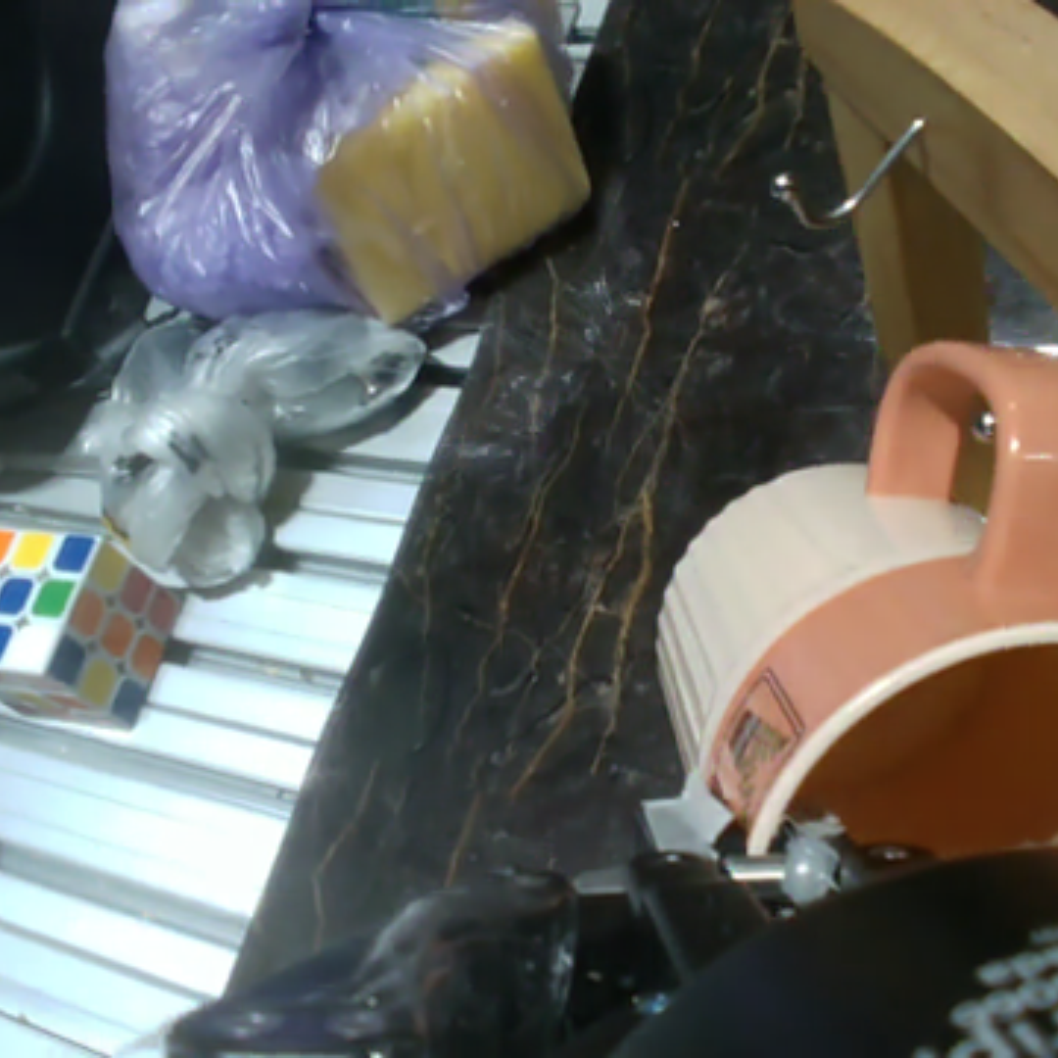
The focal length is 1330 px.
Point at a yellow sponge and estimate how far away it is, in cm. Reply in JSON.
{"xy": [459, 183], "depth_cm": 49.4}
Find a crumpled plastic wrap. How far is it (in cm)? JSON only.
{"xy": [210, 442], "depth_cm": 48.6}
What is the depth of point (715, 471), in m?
0.462
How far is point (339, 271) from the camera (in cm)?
50.1
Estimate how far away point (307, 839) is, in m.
0.451
